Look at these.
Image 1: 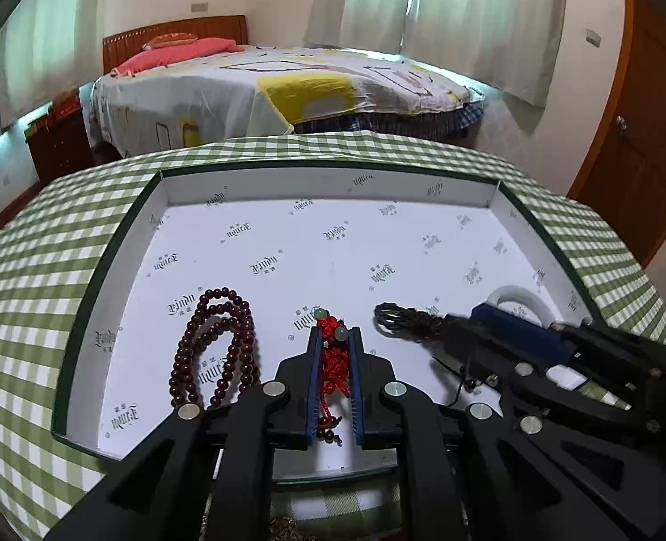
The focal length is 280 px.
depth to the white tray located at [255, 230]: 19.7 cm.
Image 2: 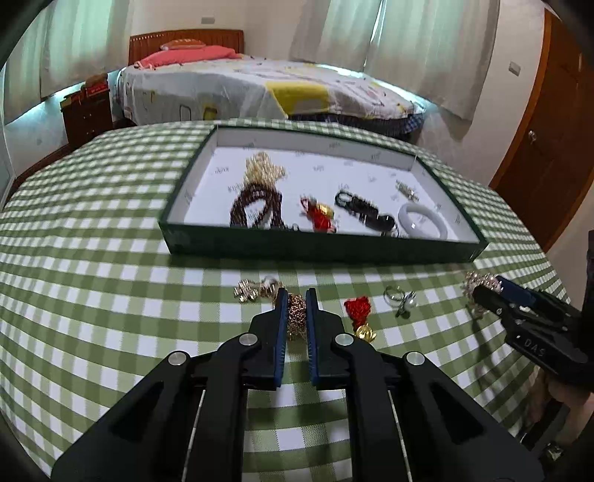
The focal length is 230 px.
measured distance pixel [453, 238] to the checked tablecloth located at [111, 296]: 36.8 cm.
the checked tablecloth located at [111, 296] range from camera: 12.8 cm.
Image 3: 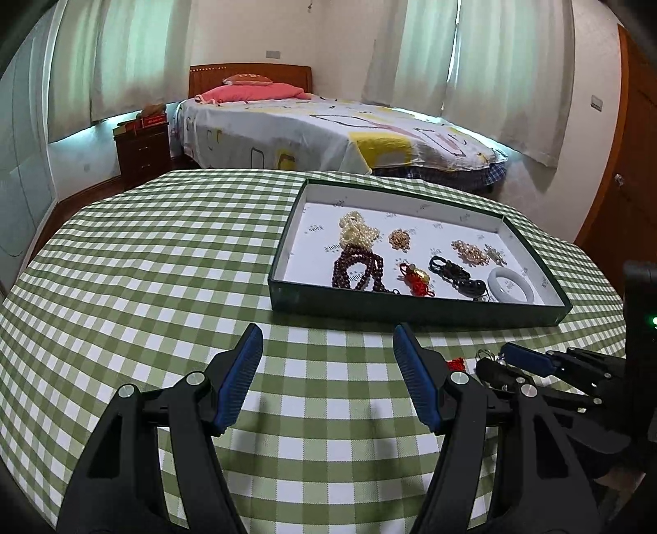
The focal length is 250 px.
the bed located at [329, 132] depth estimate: 53.3 cm.
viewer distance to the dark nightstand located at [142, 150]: 139.8 cm.
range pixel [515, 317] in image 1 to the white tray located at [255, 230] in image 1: 17.7 cm.
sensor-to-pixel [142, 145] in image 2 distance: 29.1 cm.
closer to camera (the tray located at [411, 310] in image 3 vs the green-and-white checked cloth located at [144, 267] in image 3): The tray.
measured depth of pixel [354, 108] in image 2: 70.7 cm.
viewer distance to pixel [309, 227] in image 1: 20.5 cm.
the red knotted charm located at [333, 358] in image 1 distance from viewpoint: 12.0 cm.
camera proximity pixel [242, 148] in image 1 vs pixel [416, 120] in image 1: Pixel [242, 148] in image 1.
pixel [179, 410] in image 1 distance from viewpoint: 6.3 cm.
